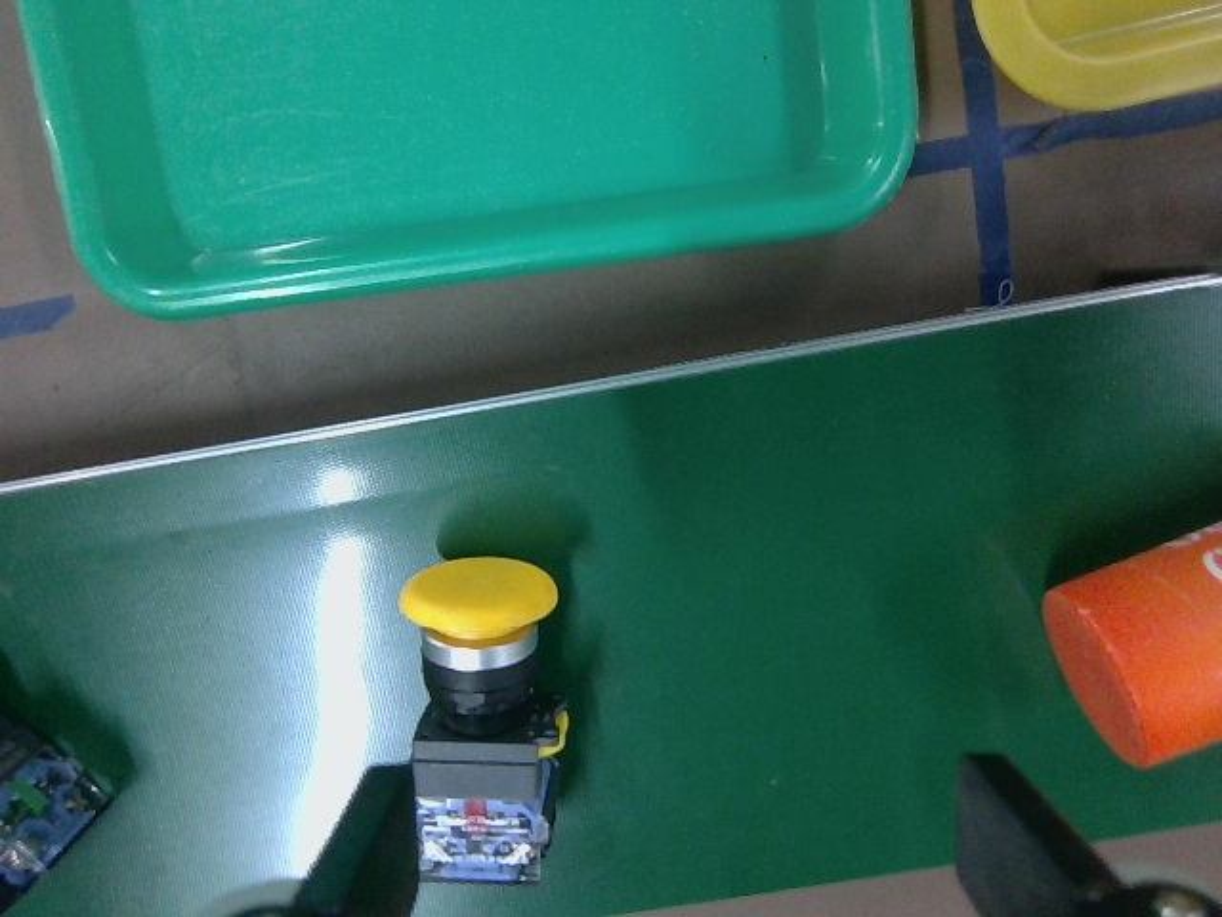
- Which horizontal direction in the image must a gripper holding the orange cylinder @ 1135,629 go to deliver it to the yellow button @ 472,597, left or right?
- left
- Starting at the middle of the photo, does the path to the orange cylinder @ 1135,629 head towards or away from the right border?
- towards
